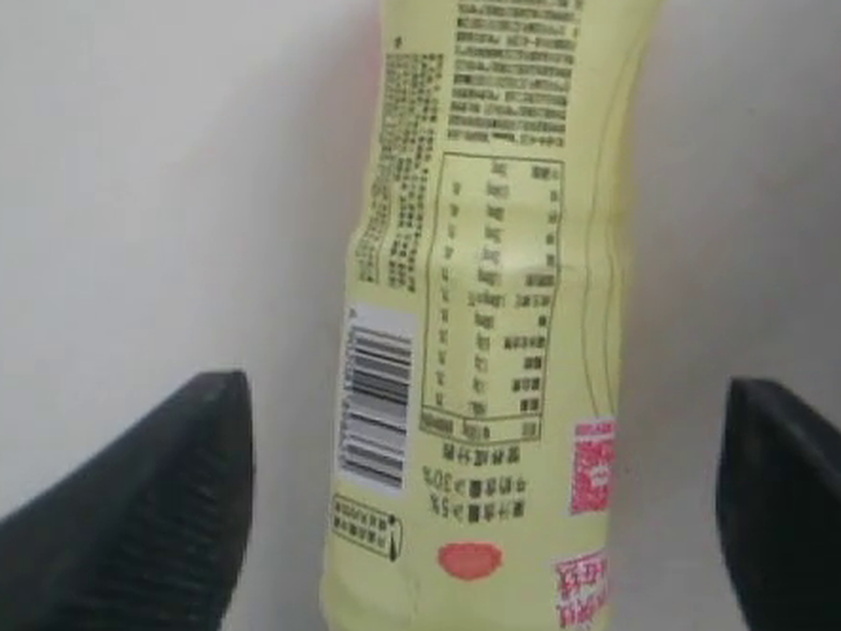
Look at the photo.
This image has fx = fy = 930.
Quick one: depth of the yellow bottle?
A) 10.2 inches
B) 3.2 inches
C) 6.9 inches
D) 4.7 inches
C) 6.9 inches
